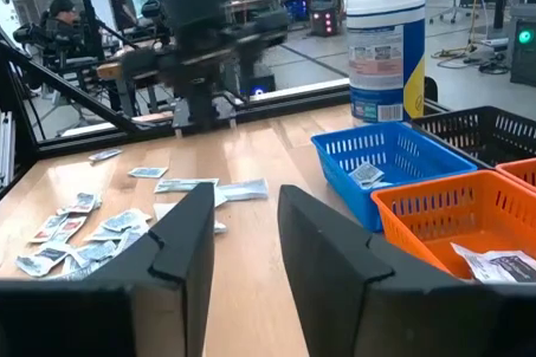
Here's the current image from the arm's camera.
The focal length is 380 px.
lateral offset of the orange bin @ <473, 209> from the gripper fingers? Close to 233 mm right.
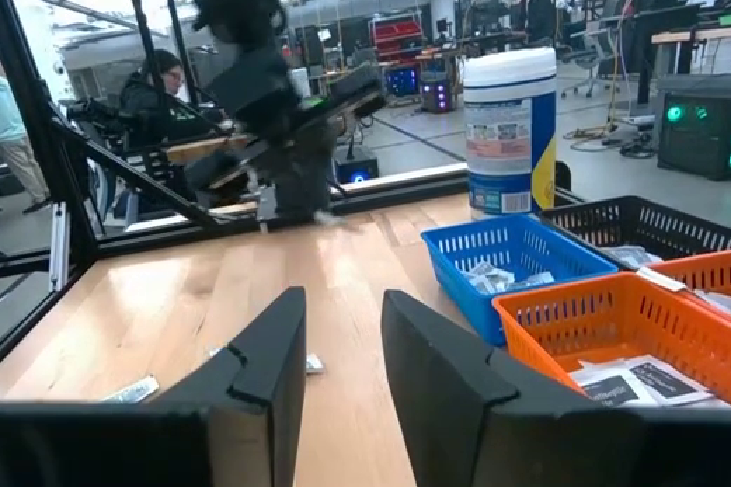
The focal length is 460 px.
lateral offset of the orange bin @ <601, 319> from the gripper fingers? Close to 229 mm right.
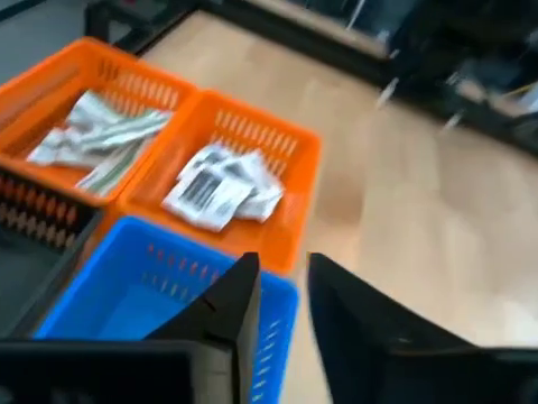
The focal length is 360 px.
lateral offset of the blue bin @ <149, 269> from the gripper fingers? Close to 72 mm left.
